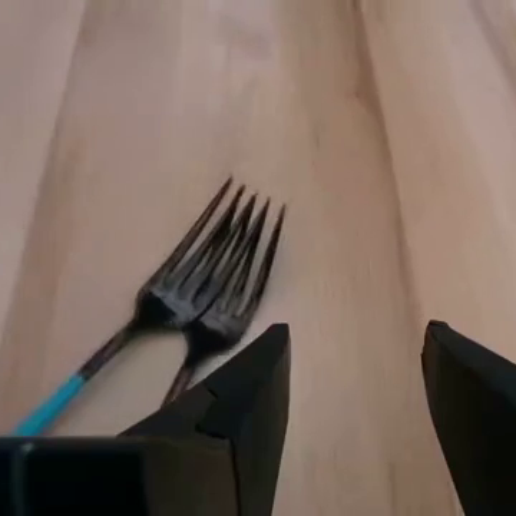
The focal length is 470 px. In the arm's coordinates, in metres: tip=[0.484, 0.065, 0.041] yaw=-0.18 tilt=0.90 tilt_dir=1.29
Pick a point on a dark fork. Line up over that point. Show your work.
Dark fork: pixel (185, 285)
Going straight down, the gripper lands at: (334, 392)
Error right in the image ≈ -0.052 m
Error up in the image ≈ 0.033 m
Image right, in the arm's axes = (cos(yaw), sin(yaw)) = (cos(-0.18), sin(-0.18)) = (0.984, -0.179)
Image up, in the arm's axes = (-sin(yaw), cos(yaw)) = (0.179, 0.984)
Move = error right × image right + error up × image up = -0.052 × (0.984, -0.179) + 0.033 × (0.179, 0.984) = (-0.045, 0.042) m
New position = tip + move = (0.484, 0.065) + (-0.045, 0.042) = (0.439, 0.107) m
Distance to move = √((-0.045)² + 0.042²) = 0.062 m
Lined up already (within 0.02 m)? 0.062 ≥ 0.02, so no
